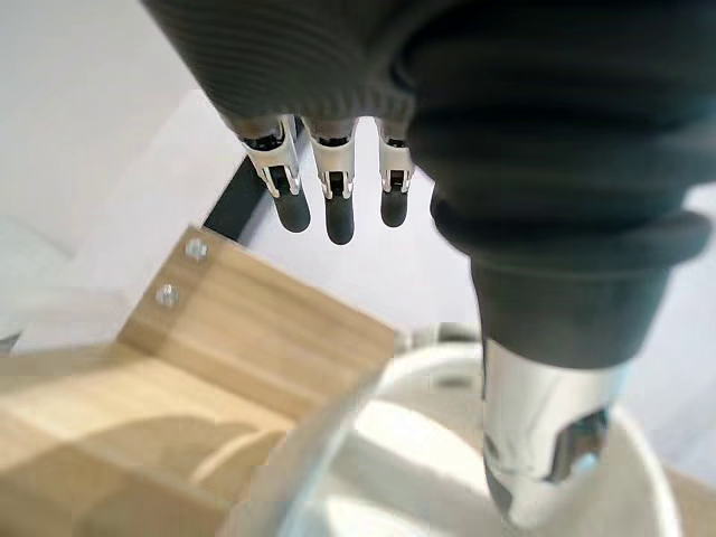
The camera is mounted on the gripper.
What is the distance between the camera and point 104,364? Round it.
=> It's roughly 0.12 m from the lens.
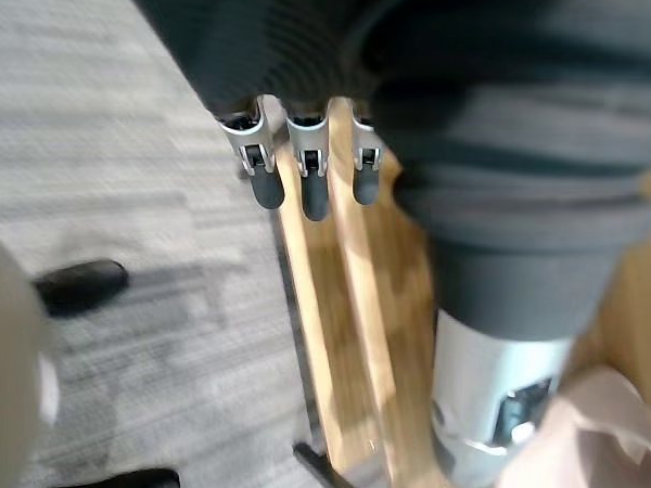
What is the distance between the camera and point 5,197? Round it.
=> It's roughly 0.45 m from the lens.
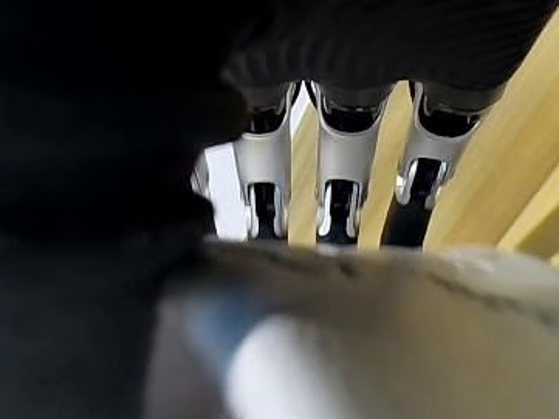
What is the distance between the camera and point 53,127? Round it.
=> It's roughly 0.04 m from the lens.
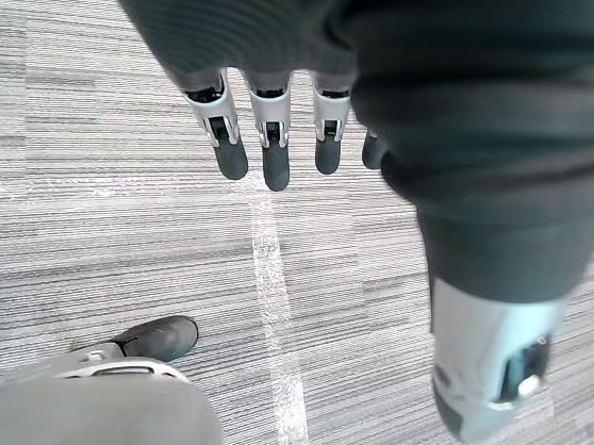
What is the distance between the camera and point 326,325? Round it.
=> It's roughly 0.58 m from the lens.
